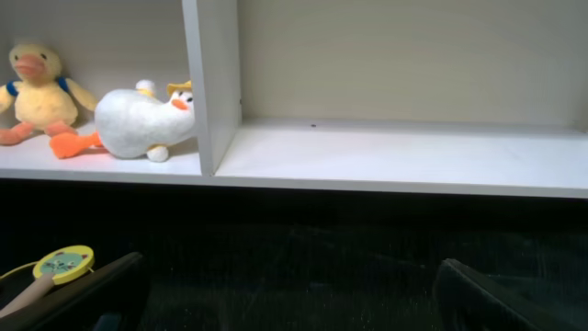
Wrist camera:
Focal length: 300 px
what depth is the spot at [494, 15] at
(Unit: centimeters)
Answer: Approx. 40.4 centimeters.
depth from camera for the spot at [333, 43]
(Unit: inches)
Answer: Approx. 16.8 inches.
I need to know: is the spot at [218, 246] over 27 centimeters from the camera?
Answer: Yes.
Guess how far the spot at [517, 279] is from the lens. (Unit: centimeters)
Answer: Approx. 30.4 centimeters.
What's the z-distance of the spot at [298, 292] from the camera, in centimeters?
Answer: Approx. 29.1 centimeters.
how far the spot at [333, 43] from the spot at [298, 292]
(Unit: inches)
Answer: Approx. 13.1 inches.
